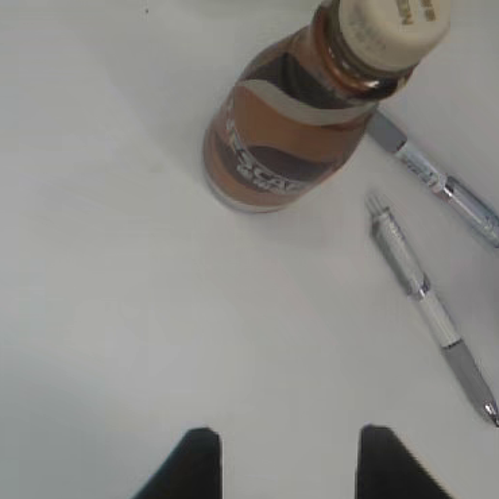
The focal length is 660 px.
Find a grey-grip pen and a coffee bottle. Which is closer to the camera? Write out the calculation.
Grey-grip pen: pixel (387, 235), depth ≈ 37.3 cm
Coffee bottle: pixel (291, 122), depth ≈ 24.8 cm
Compare the depths: 24.8 < 37.3
Closer: coffee bottle
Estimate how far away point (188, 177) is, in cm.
33.8
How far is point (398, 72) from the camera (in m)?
0.21
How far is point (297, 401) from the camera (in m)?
0.34
